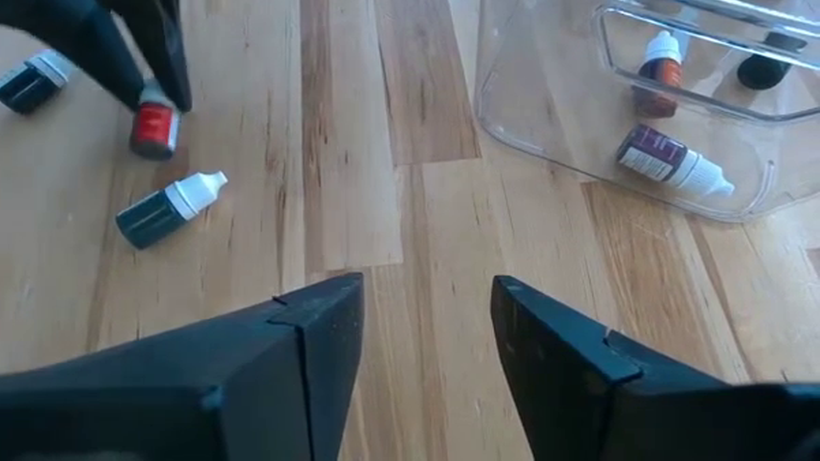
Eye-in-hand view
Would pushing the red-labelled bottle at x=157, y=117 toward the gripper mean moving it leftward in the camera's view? no
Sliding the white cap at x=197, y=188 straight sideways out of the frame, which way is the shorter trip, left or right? left
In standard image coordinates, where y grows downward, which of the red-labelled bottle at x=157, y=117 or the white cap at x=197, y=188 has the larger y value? the white cap
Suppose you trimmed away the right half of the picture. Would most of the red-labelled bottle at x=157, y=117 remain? yes
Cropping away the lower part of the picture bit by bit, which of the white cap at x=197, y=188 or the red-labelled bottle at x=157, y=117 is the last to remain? the red-labelled bottle
